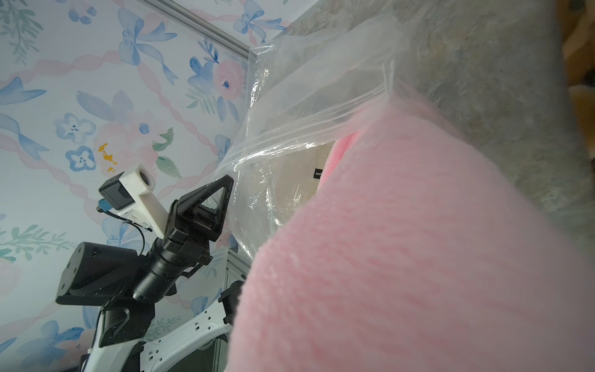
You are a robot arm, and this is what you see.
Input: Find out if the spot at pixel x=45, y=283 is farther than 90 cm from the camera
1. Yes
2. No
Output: 2. No
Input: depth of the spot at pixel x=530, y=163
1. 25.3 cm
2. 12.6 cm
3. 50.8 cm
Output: 1. 25.3 cm
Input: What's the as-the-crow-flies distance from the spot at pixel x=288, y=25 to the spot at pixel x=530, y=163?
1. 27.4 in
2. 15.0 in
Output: 1. 27.4 in
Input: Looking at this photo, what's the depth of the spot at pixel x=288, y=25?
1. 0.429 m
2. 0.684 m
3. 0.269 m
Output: 2. 0.684 m
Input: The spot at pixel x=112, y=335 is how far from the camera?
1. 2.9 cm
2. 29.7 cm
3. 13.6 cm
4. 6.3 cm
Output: 2. 29.7 cm
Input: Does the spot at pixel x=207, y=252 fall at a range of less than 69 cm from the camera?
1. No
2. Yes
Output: 2. Yes
